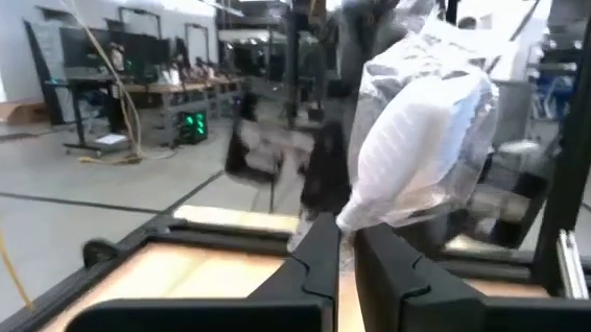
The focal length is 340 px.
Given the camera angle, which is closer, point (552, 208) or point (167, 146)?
point (552, 208)

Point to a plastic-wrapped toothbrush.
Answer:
(423,143)

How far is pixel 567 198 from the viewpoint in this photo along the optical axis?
0.49 m

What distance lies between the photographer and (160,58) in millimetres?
4974

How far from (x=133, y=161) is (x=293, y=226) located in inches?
159.40

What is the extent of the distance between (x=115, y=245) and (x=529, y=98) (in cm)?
242.3

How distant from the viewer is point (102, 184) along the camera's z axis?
3.48 m

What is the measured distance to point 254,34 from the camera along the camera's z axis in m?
5.60

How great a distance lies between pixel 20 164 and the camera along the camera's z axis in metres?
4.07

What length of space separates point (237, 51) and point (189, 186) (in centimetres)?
300.3

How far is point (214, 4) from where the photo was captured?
17.892 ft

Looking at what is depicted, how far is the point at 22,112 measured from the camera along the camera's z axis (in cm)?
514.9

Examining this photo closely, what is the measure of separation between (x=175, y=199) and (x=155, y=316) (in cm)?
330.5

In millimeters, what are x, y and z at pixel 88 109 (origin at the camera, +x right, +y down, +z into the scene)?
(-2869, -790, 4790)

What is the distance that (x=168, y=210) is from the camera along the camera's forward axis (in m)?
2.93

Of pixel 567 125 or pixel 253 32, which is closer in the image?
pixel 567 125

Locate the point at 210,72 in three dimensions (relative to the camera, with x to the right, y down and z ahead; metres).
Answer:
(-1.370, -1.512, 5.531)

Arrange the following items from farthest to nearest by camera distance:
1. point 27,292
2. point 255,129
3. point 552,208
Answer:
point 27,292, point 552,208, point 255,129
